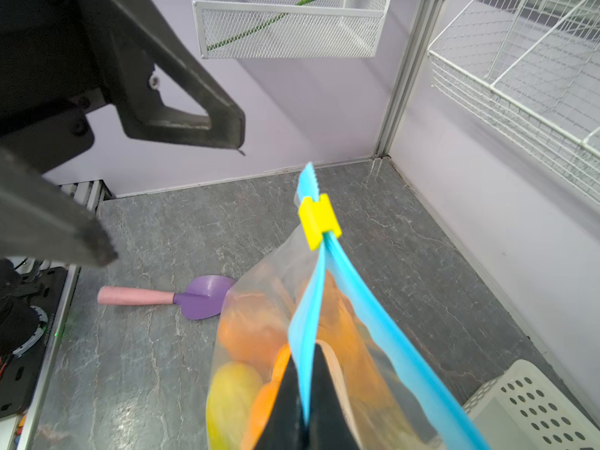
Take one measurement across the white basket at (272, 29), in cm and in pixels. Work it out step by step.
True size ≈ 26.1 cm
Edge pixels: (197, 29), (381, 29)
Size in pixels = 381 - 197 = 184 px
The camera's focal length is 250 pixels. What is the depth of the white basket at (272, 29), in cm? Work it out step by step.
Depth = focal length · true size / size in pixels = 250 · 26.1 / 184 = 35.5 cm
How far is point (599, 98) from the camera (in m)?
0.309
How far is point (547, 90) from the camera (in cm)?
35.7
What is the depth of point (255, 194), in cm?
59.3
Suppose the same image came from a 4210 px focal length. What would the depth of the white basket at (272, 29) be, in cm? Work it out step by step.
Depth = focal length · true size / size in pixels = 4210 · 26.1 / 184 = 597.2 cm
